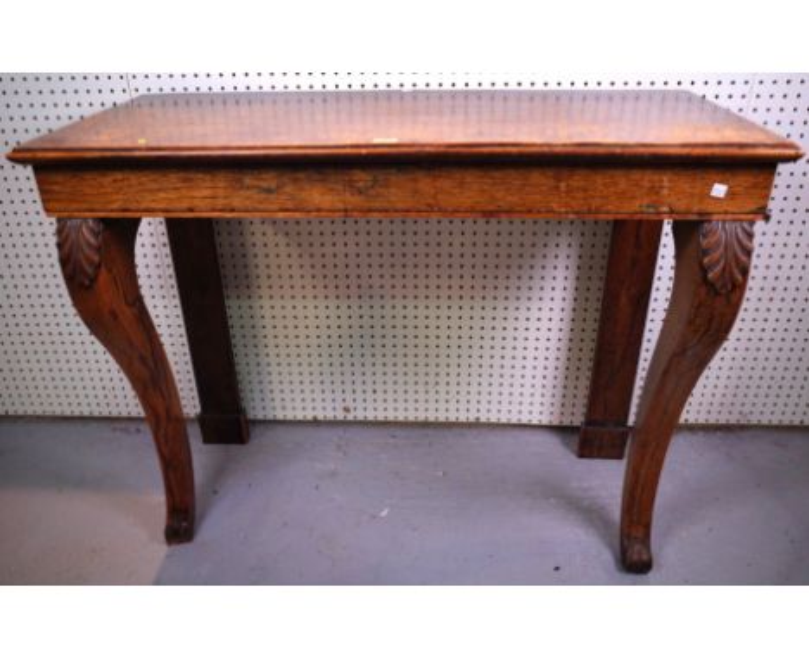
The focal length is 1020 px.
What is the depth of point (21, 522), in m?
1.96
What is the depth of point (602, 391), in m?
2.06
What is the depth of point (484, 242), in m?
2.00
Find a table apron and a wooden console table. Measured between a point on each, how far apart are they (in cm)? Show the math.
Table apron: pixel (405, 189), depth ≈ 144.8 cm
Wooden console table: pixel (417, 182), depth ≈ 144.3 cm
Difference in the image plane ≈ 1.9 cm
Depth difference = 144.8 - 144.3 = 0.5 cm
Straight-line distance = √(difference in the image plane² + depth difference²) = √(1.9² + 0.5²) = 2.0 cm
